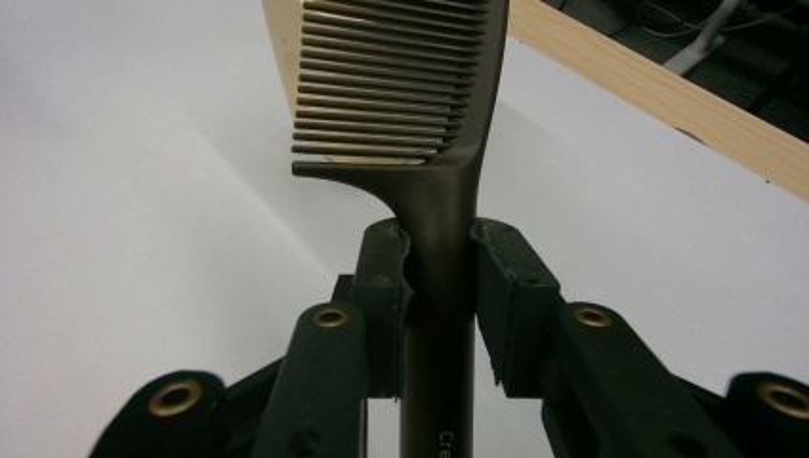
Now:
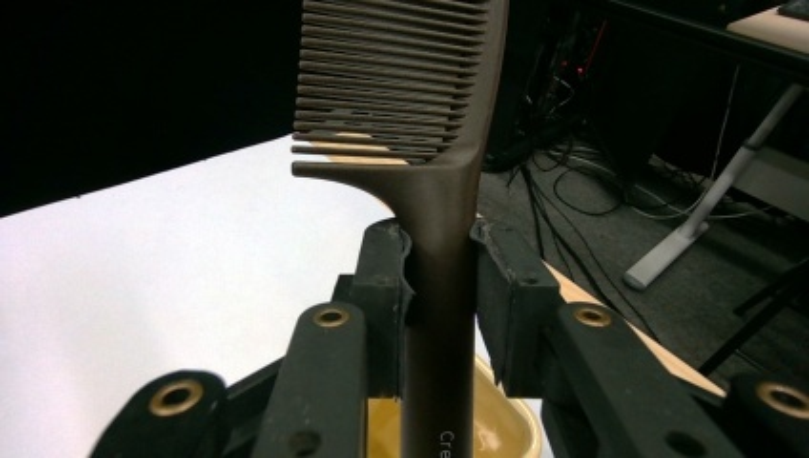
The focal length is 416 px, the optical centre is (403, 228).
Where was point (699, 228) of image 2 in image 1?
[712, 42]
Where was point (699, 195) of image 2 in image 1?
[716, 7]
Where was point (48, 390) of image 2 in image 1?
[54, 76]
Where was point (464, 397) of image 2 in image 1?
on the gripper
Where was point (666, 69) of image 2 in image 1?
out of view
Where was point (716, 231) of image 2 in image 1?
[732, 46]
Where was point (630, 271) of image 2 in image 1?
hidden
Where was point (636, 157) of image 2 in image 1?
out of view
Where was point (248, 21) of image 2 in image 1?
out of view
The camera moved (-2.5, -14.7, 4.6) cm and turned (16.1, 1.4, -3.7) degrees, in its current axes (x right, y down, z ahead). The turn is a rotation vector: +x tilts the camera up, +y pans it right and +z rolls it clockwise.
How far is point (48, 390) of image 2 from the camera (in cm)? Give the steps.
Same point in image 1: (54, 76)
Lens distortion: small
With the camera's turn undone = (54, 76) rotated by (-16.1, -1.4, 3.7) degrees = (67, 176)
Parallax in y = 176 - 390 = -214 px
Pixels from centre = 176 - 228 = -52 px
Depth = (focal length · move down - pixels from centre · move ahead) / parallax = (416 · (-14.7) - (-52) · 4.6) / (-214) = (-6115.2 - (-239.2)) / (-214) = -5876 / (-214) = 27.5 cm
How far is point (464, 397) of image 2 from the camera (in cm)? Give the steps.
Same point in image 1: it moves with the camera, so can't triangulate
Depth by eye ≈ 10.0 cm
